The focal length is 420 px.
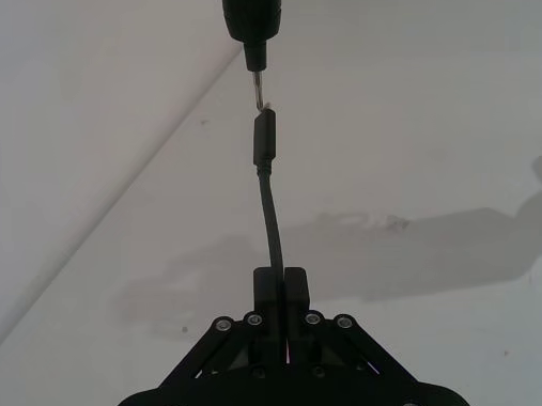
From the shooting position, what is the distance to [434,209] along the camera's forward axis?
330 millimetres

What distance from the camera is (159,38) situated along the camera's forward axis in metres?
0.509

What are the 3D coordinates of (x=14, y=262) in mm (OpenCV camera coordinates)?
(-251, 58, 401)

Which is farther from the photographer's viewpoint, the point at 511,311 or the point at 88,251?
the point at 88,251

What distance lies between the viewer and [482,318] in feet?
0.862

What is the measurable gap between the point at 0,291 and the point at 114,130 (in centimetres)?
20.5

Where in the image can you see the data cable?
(271, 206)

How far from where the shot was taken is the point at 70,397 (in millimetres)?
315

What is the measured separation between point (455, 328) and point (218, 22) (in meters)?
0.511

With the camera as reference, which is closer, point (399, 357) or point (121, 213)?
point (399, 357)

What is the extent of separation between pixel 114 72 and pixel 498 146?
389 mm

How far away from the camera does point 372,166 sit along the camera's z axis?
386 millimetres

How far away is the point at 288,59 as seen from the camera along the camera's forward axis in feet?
1.910

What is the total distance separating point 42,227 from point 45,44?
0.571 ft

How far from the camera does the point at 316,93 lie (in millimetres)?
499

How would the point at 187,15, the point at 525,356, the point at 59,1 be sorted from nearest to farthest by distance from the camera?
the point at 525,356, the point at 59,1, the point at 187,15

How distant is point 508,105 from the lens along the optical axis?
0.392 metres

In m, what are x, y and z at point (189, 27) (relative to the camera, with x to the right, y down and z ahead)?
(-0.105, -0.226, 0.551)
